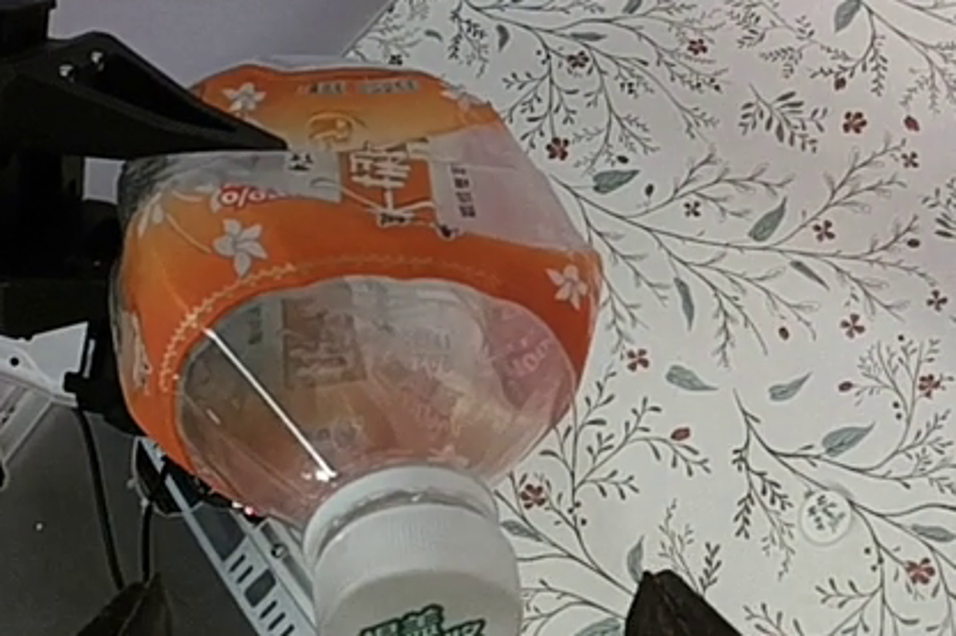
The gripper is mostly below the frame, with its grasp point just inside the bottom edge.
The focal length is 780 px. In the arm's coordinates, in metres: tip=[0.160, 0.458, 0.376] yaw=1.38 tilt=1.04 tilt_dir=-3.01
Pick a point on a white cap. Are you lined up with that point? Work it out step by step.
White cap: at (410, 554)
Going straight down, the gripper lands at: (419, 618)
Offset right in the image: about 0.000 m
Offset up in the image: about 0.009 m
Image right, in the arm's axes = (cos(yaw), sin(yaw)) = (cos(1.38), sin(1.38)) = (0.190, 0.982)
Image up, in the arm's axes = (-sin(yaw), cos(yaw)) = (-0.982, 0.190)
Move = offset right * image right + offset up * image up = 0.000 * (0.190, 0.982) + 0.009 * (-0.982, 0.190) = (-0.009, 0.002) m
New position = tip + move = (0.160, 0.458) + (-0.009, 0.002) = (0.151, 0.460) m
Length of the move = sqrt((-0.009)^2 + 0.002^2) = 0.009 m
Lined up (within 0.02 m)? 0.009 < 0.02, so yes
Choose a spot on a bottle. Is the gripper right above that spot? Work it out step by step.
Bottle: at (357, 308)
Going straight down, the gripper lands at: (419, 618)
Offset right in the image: about -0.013 m
Offset up in the image: about 0.051 m
Image right, in the arm's axes = (cos(yaw), sin(yaw)) = (cos(1.38), sin(1.38)) = (0.190, 0.982)
Image up, in the arm's axes = (-sin(yaw), cos(yaw)) = (-0.982, 0.190)
Move = offset right * image right + offset up * image up = -0.013 * (0.190, 0.982) + 0.051 * (-0.982, 0.190) = (-0.053, -0.003) m
New position = tip + move = (0.160, 0.458) + (-0.053, -0.003) = (0.107, 0.455) m
Length of the move = sqrt((-0.053)^2 + (-0.003)^2) = 0.053 m
Lined up (within 0.02 m)? 0.053 >= 0.02, so no
